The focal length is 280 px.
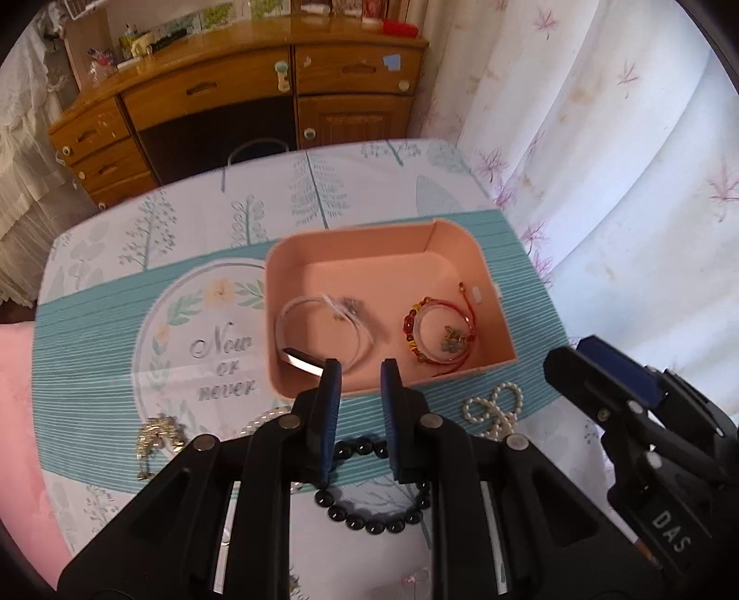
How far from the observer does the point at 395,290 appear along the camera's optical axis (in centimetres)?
25.6

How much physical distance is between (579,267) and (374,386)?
0.33 meters

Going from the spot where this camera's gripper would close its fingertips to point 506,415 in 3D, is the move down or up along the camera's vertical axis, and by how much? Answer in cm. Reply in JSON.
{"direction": "down", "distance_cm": 7.5}

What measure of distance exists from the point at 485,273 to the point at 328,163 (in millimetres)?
232

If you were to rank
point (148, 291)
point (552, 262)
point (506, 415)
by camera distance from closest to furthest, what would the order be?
point (506, 415), point (148, 291), point (552, 262)

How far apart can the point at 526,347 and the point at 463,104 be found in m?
0.53

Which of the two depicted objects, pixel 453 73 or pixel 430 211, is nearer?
pixel 430 211

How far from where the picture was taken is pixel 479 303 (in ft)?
0.77

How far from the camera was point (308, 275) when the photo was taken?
254 mm

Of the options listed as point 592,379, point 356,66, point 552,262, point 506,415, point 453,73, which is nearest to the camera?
point 592,379

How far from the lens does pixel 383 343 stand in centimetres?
23.2

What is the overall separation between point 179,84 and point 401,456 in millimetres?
859

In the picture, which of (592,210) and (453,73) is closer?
(592,210)

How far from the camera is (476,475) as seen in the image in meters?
0.05

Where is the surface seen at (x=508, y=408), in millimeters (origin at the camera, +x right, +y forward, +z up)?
(131, 215, -106)

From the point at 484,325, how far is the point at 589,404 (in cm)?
15.0

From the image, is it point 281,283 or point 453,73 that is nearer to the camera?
point 281,283

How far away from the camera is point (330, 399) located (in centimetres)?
9.3

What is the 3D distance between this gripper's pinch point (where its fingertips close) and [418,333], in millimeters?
114

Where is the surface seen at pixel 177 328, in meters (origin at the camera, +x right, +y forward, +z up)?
(-0.171, 0.221, -0.036)

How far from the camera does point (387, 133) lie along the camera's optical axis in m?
0.79

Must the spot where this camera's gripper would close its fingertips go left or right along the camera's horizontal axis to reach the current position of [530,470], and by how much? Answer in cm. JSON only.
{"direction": "right", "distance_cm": 4.4}

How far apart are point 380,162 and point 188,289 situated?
0.888 ft

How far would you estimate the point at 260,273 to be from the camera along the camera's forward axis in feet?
0.83

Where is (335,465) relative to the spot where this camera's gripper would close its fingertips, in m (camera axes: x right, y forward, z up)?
(-0.020, 0.056, -0.099)

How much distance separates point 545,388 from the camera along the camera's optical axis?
225 millimetres

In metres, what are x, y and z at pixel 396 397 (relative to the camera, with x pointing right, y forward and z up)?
(0.012, 0.093, -0.037)
